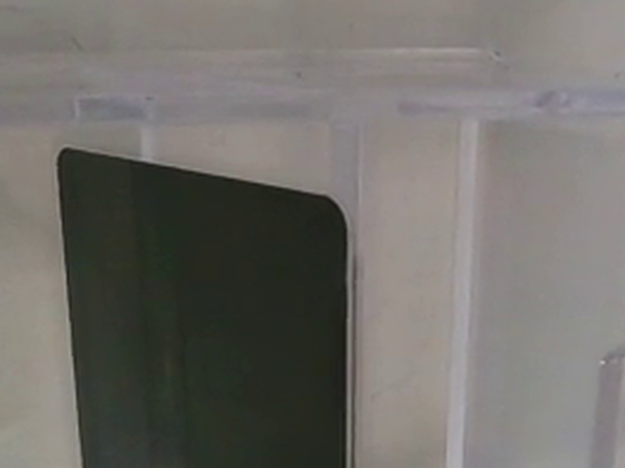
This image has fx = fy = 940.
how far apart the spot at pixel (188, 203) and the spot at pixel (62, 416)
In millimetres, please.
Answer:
Best guess: 37 mm.
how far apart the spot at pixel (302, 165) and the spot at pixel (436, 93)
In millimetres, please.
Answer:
Best guess: 23 mm.
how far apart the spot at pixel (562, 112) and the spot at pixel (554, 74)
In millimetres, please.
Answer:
Best guess: 6 mm.
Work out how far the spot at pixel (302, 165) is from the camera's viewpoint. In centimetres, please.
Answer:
Depth: 13.5 cm.
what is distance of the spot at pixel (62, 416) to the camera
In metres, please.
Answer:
0.135 m from the camera.
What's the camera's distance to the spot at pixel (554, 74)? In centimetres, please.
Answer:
It's roughly 14.6 cm from the lens.
